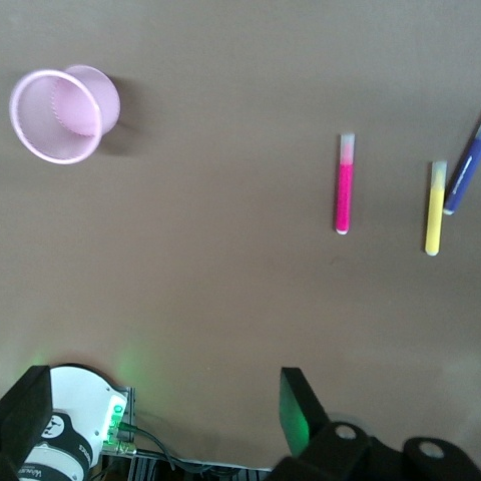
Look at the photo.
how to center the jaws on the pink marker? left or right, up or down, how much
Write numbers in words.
right one hundred ninety-nine millimetres, then up one hundred forty-three millimetres
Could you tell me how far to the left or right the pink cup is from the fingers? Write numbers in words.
left one hundred forty-three millimetres
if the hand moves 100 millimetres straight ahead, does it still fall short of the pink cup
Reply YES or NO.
YES
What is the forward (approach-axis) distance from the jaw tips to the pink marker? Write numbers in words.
three hundred nineteen millimetres
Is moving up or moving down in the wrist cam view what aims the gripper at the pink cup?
up
